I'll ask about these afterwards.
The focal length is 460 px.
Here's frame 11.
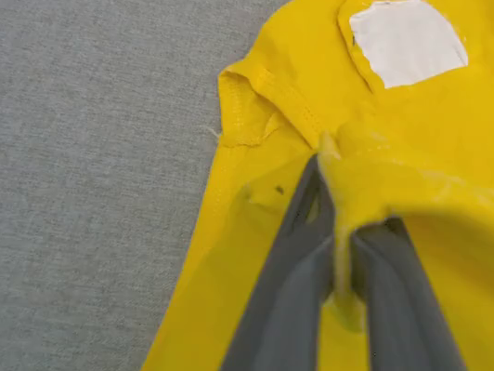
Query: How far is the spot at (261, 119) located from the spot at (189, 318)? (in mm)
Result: Around 93 mm
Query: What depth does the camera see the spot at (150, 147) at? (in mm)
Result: Around 210 mm
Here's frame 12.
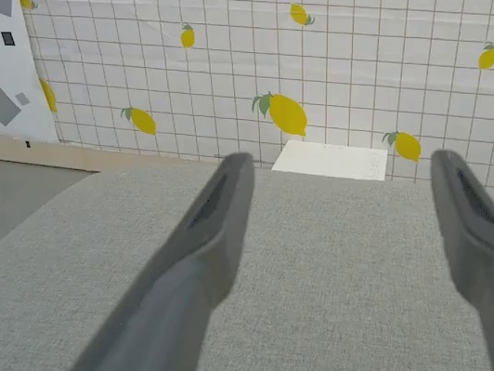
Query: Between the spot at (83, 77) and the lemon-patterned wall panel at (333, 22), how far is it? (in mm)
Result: Around 593 mm
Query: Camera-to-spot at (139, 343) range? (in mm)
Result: Around 71 mm
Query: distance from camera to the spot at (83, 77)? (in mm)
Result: Around 1080 mm
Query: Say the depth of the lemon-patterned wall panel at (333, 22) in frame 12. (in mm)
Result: Around 828 mm
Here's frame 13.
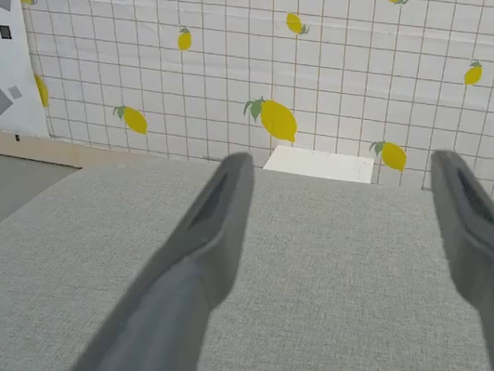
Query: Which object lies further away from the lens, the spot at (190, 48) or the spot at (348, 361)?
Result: The spot at (190, 48)
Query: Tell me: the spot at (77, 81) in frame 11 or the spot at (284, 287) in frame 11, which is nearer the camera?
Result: The spot at (284, 287) in frame 11
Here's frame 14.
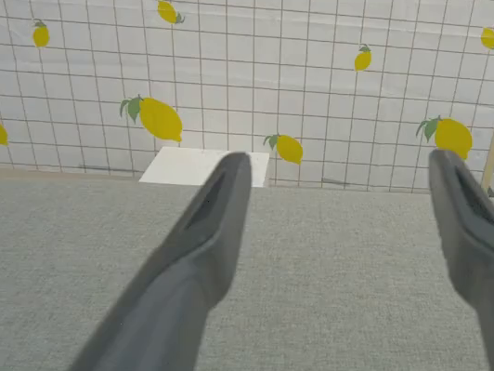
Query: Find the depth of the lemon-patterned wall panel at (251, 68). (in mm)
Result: Around 861 mm
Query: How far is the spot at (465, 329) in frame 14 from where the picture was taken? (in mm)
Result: Around 262 mm
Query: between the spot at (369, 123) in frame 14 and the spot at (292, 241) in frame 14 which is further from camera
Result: The spot at (369, 123) in frame 14
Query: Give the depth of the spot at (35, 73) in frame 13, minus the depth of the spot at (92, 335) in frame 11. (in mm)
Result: 949 mm
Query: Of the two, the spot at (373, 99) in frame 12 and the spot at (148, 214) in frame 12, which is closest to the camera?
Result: The spot at (148, 214) in frame 12
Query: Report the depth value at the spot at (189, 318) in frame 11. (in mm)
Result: Around 173 mm
